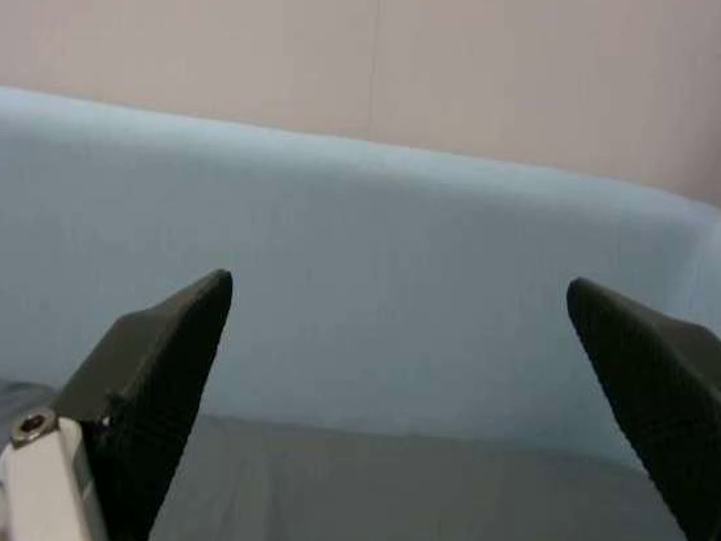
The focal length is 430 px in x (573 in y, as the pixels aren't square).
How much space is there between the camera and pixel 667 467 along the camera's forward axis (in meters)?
0.09

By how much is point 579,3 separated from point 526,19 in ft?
0.17

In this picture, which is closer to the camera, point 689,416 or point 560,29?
point 689,416

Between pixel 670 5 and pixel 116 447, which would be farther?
pixel 670 5

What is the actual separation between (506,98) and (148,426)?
436 millimetres

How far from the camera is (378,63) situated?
434 mm

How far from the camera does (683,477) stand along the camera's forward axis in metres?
0.09

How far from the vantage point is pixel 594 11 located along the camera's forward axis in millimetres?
423

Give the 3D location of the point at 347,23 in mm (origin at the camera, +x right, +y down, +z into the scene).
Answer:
(-12, -181, 423)

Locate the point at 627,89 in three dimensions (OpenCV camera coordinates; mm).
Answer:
(275, -140, 440)

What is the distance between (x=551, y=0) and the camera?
42.2cm

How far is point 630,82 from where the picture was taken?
438mm

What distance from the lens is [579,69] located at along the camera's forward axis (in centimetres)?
43.3

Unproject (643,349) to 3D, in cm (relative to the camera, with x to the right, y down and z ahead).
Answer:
(6.4, 1.3, 9.5)

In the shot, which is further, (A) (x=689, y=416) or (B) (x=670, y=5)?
(B) (x=670, y=5)

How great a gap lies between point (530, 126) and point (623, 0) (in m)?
0.12

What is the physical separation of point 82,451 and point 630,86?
518 millimetres

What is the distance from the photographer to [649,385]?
0.308ft

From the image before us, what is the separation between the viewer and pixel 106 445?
7.1 cm

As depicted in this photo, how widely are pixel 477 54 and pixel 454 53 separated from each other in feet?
0.07

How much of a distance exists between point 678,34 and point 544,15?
137 mm
